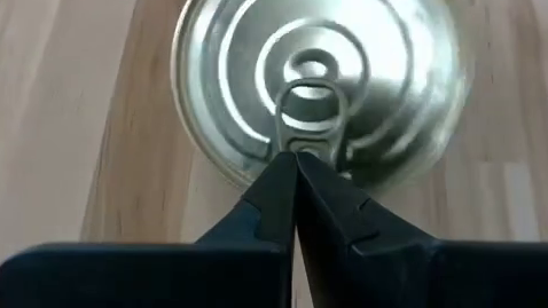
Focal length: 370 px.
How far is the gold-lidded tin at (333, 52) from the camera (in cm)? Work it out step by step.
Actual size ~ 8.7 cm
Edges: (173, 51), (469, 53)
Apparent size = sqrt((469 - 173)**2 + (53 - 51)**2) = 296 px
Distance = focal length * actual size / apparent size = 370 * 8.7 / 296 = 10.9 cm
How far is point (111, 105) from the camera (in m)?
0.173
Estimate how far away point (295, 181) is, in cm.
8.3
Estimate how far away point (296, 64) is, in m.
0.116
